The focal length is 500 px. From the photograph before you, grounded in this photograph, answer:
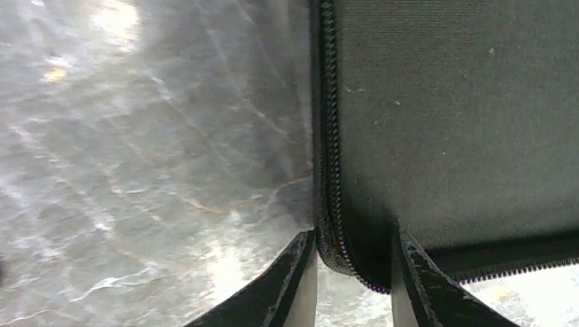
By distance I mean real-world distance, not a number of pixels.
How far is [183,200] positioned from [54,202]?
0.03 m

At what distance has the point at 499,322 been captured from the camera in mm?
75

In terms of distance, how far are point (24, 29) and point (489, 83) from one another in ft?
0.38

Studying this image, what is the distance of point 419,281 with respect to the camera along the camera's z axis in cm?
9.8

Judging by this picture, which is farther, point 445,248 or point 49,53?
point 445,248

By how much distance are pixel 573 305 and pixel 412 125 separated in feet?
0.41

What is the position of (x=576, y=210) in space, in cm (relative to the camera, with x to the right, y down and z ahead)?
(10.1, 1.7, 16.3)

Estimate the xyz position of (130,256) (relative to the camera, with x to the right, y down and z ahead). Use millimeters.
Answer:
(-46, 27, 152)

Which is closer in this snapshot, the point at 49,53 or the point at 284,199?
the point at 49,53

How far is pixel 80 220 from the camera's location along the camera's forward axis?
0.472 ft

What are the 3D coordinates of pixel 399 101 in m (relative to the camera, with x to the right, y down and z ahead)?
(0.030, -0.017, 0.134)

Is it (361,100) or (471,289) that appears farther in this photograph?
(471,289)

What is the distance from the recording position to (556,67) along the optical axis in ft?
0.45

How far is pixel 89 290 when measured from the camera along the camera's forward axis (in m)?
0.16

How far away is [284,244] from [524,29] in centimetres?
9.5

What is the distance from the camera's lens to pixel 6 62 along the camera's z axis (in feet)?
0.40

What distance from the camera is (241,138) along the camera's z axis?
0.14 meters

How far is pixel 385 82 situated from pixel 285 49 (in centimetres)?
2.7

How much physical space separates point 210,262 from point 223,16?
75 millimetres

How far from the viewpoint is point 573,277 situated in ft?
0.60

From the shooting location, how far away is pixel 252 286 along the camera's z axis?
0.10 metres

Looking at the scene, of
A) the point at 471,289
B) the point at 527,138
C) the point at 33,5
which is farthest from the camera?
the point at 471,289

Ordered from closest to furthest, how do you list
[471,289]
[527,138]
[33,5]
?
[33,5] → [527,138] → [471,289]
